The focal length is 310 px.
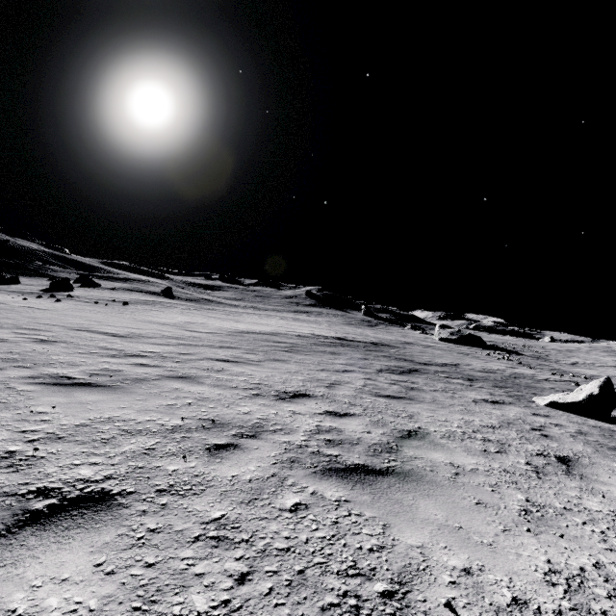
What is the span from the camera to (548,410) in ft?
27.2

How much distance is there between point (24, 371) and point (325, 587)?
17.8ft

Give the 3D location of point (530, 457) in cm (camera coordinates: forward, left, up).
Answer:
(434, -314, -211)

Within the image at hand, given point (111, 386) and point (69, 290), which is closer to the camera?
point (111, 386)

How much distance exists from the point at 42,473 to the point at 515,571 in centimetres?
332

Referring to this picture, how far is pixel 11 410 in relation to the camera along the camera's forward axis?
3236 millimetres

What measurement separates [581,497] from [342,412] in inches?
119

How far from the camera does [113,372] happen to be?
17.9 ft

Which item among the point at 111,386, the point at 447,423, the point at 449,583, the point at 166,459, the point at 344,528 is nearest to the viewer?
the point at 449,583

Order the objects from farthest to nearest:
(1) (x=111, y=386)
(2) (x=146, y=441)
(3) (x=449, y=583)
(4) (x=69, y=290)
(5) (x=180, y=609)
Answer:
(4) (x=69, y=290) → (1) (x=111, y=386) → (2) (x=146, y=441) → (3) (x=449, y=583) → (5) (x=180, y=609)

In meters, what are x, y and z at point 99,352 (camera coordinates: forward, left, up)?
(6.93, 4.69, -1.01)

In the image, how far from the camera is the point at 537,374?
688 inches

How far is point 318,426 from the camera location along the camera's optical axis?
422cm

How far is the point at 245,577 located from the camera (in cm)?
162

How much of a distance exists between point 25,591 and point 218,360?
271 inches

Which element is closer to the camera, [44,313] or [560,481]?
[560,481]

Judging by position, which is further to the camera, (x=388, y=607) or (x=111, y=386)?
(x=111, y=386)

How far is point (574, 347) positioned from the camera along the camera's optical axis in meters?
60.1

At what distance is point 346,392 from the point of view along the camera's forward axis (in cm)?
670

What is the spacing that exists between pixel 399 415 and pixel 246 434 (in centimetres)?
309

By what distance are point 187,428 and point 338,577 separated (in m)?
2.33

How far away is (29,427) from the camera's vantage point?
291cm

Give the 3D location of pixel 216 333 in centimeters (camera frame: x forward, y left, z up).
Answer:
(1461, 436, -121)
